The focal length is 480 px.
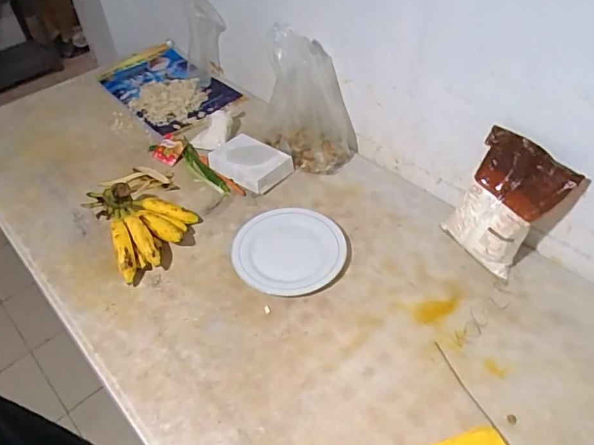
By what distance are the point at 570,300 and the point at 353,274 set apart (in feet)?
1.265

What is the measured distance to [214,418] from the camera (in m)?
0.738

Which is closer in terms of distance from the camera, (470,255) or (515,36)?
(515,36)

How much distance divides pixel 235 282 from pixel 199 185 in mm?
312

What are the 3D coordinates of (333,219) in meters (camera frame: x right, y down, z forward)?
(0.078, -0.007, 1.027)

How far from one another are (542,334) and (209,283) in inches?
23.06

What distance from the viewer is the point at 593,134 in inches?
29.49

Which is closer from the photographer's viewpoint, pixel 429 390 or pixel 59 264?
pixel 429 390

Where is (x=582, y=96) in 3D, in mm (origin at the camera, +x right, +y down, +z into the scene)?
(423, -188, 728)

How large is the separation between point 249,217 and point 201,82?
57.5 centimetres

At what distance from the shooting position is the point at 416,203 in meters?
1.057

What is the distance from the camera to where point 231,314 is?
866 mm

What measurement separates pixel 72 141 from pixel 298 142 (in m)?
0.580

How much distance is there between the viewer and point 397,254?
3.157 feet

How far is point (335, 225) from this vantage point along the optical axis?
99.2 centimetres

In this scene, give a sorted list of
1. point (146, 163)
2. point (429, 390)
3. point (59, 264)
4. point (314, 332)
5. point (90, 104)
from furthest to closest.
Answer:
point (90, 104)
point (146, 163)
point (59, 264)
point (314, 332)
point (429, 390)

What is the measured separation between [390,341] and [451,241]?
0.266 meters

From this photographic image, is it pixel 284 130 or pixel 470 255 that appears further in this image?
pixel 284 130

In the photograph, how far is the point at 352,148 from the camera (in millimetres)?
1213

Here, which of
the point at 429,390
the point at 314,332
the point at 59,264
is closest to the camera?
the point at 429,390

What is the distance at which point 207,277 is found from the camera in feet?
3.062

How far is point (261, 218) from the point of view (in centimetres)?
101.8

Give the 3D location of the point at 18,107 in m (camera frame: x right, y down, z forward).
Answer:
(-0.812, -0.335, 1.357)
